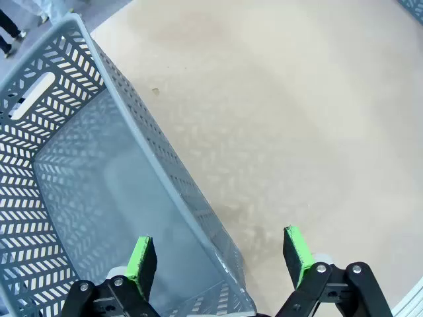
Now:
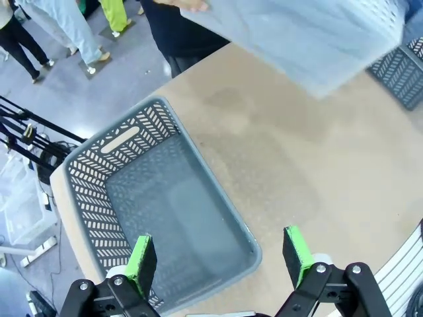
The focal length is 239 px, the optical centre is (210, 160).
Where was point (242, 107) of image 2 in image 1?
[220, 33]
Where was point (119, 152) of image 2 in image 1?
[36, 115]
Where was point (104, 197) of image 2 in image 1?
[28, 182]
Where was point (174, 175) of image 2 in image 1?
[114, 143]
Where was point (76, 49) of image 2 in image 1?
[47, 15]
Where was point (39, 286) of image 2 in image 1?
hidden
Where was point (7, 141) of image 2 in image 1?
out of view
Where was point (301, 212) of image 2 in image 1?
[319, 199]
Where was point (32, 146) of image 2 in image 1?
hidden
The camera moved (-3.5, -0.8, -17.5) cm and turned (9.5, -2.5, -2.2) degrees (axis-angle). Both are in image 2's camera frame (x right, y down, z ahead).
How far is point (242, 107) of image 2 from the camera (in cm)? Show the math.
Match in image 1: (220, 33)
Lens distortion: too large to triangulate
Estimated depth: about 47.9 cm
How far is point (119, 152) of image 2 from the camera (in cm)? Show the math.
Match in image 1: (36, 115)
Lens distortion: too large to triangulate
Estimated depth: about 43.5 cm
